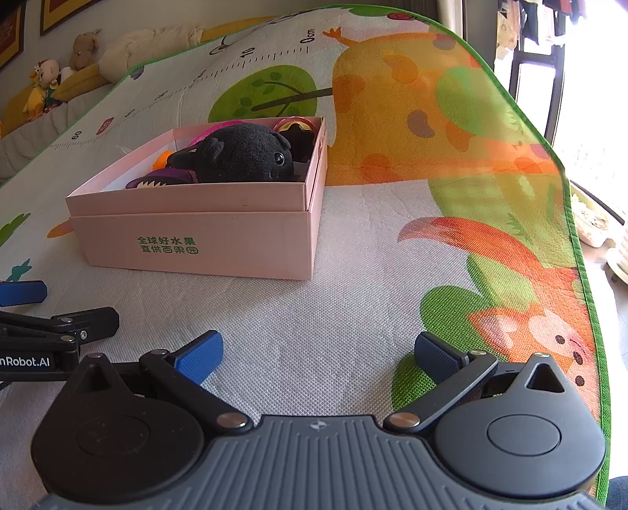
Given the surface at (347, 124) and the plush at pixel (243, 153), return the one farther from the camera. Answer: the surface at (347, 124)
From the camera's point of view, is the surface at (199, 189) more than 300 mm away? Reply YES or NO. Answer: NO
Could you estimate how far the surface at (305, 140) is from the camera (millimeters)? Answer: 261 mm
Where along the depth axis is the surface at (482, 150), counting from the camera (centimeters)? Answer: 31.2 cm
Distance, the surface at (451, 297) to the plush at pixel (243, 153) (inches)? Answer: 6.6 in
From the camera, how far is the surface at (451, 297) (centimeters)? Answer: 18.2 cm
